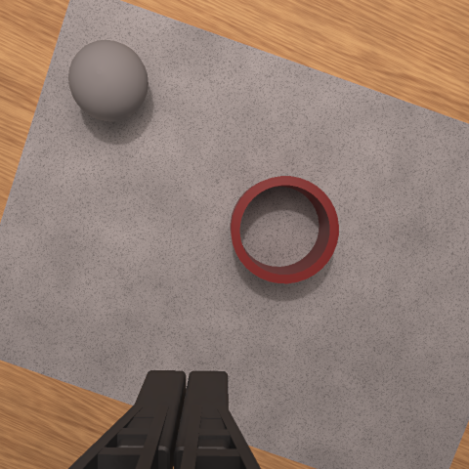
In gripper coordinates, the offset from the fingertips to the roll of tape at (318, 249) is 0.095 meters right, 0.003 meters up and 0.299 meters forward.
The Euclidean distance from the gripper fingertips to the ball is 0.307 meters.
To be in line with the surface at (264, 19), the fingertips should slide 0.047 meters right.
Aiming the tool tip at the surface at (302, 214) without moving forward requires 0.084 meters right and 0.033 meters up.
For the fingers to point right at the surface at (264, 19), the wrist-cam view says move up.
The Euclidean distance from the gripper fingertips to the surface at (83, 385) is 0.371 meters.
